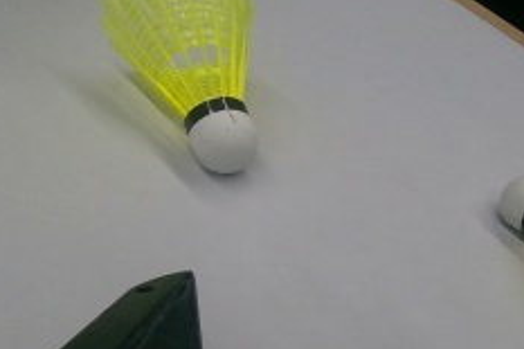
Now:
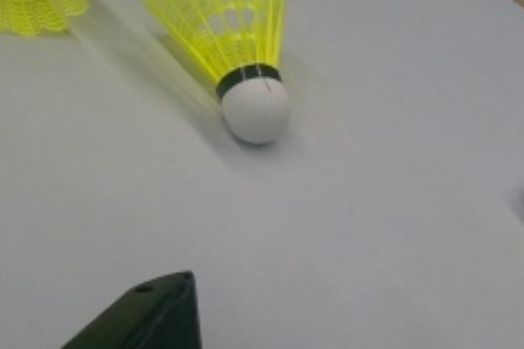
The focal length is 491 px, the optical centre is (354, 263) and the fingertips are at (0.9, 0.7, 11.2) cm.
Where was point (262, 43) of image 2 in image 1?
[226, 77]
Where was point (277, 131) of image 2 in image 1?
[246, 160]
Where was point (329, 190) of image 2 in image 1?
[299, 214]
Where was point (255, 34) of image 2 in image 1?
[219, 69]
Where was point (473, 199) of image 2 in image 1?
[443, 214]
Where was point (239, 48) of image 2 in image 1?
[204, 82]
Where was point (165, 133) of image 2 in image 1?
[135, 169]
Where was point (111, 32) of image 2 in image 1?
[80, 72]
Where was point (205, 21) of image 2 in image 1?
[169, 58]
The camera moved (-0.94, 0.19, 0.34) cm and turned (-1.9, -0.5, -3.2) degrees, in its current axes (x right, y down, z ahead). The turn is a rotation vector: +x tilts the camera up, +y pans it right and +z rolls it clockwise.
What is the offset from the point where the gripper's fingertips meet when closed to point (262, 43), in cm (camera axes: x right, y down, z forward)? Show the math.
Same point in image 1: (226, 77)
Lens distortion: small
Without the rotation = (226, 77) rotated by (1.9, 0.5, 3.2) degrees = (240, 52)
Shift in x = 240 − 262 = -22 px
Pixels from centre = 240 − 354 = -114 px
Depth = (focal length × move right − pixels from centre × move ahead) / shift = (491 × (-0.94) − (-114) × 0.34) / (-22) = (-461.54 − (-38.76)) / (-22) = -422.78 / (-22) = 19.2 cm
Right of the camera = (x − centre x) × depth / focal length = (262 − 354) × 19.2 / 491 = -3.6 cm
Down from the camera = (y − centre y) × depth / focal length = (43 − 263) × 19.2 / 491 = -8.6 cm
From the fingertips = (right, down, depth) − fingertips = (-3.6, -8.6, 19.2) − (0.9, 0.7, 11.2) = (-4.5, -9.3, 8.0) cm
Between the fingers? no
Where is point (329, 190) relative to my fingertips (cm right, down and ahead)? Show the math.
Same point in image 1: (299, 214)
Lens distortion: small
Without the rotation = (299, 214) rotated by (1.9, 0.5, 3.2) degrees = (306, 195)
Shift in x = 306 − 329 = -23 px
Pixels from centre = 306 − 354 = -48 px
Depth = (focal length × move right − pixels from centre × move ahead) / shift = (491 × (-0.94) − (-48) × 0.34) / (-23) = (-461.54 − (-16.32)) / (-23) = -445.22 / (-23) = 19.4 cm
Right of the camera = (x − centre x) × depth / focal length = (329 − 354) × 19.4 / 491 = -1.0 cm
Down from the camera = (y − centre y) × depth / focal length = (190 − 263) × 19.4 / 491 = -2.9 cm
From the fingertips = (right, down, depth) − fingertips = (-1.0, -2.9, 19.4) − (0.9, 0.7, 11.2) = (-1.9, -3.6, 8.2) cm
Between the fingers? no
